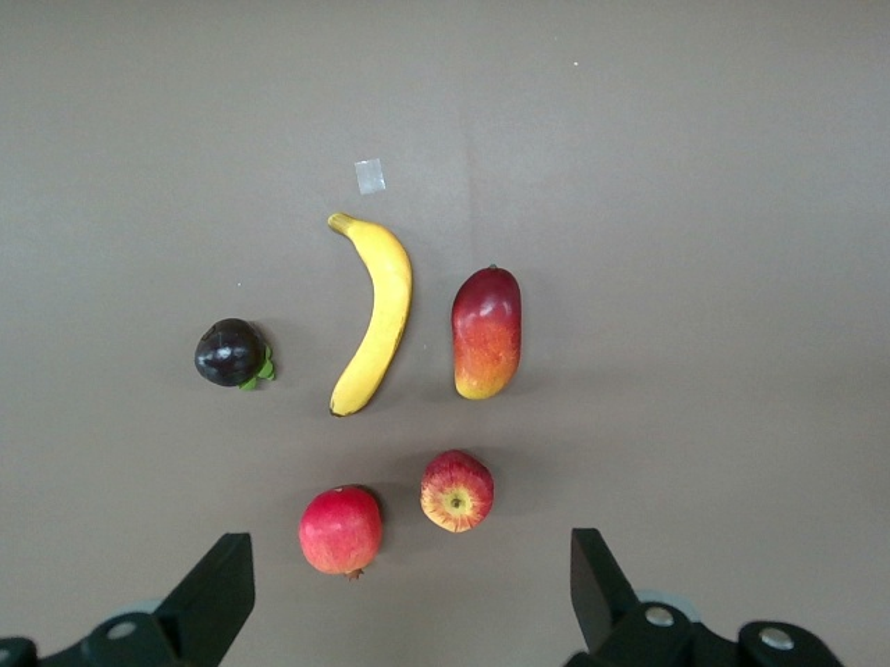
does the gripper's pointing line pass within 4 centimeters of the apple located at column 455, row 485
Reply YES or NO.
NO
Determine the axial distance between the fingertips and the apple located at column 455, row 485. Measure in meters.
0.313 meters
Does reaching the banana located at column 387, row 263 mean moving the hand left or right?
left
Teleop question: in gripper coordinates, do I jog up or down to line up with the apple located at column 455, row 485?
down
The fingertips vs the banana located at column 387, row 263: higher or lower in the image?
lower
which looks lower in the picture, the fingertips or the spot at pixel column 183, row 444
the fingertips
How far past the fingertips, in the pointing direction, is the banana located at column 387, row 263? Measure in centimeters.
33.0 centimeters
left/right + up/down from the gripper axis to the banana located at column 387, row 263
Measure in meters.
left: 0.046 meters and up: 0.102 meters
